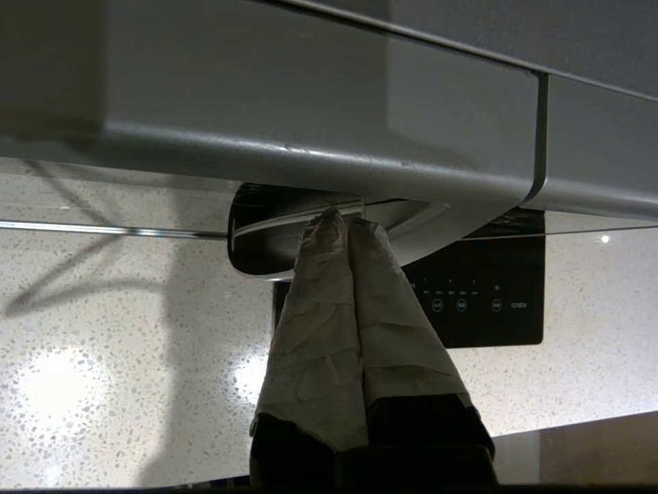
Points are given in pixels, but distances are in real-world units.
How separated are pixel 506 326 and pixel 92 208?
1.390 ft

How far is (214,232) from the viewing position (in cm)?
35.7

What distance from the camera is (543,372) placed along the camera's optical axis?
0.533 m

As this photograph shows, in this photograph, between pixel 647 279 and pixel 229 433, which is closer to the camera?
pixel 229 433

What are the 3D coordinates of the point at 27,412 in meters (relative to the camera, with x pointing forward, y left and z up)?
(0.300, 0.214, -0.117)

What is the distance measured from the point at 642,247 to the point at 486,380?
11.78 inches

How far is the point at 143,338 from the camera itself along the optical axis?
33.4 cm

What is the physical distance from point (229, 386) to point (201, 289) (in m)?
0.084

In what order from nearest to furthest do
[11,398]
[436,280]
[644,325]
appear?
[11,398] → [436,280] → [644,325]

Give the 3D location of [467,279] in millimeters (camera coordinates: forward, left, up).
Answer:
(471, -142, -34)

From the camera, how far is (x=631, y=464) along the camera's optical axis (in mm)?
1724

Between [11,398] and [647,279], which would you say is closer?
[11,398]

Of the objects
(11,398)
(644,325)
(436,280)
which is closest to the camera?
(11,398)

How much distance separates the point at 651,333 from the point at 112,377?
0.654 metres

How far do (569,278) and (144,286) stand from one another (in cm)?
48.1

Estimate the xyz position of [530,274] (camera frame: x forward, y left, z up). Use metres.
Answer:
(0.510, -0.223, -0.030)

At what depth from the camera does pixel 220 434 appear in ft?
1.174

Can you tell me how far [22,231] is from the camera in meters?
0.301

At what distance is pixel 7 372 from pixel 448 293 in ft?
1.264

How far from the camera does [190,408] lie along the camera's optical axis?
1.142 ft

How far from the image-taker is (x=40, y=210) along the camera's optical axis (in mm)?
306

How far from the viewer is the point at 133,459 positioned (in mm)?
328

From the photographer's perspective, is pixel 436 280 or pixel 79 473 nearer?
pixel 79 473
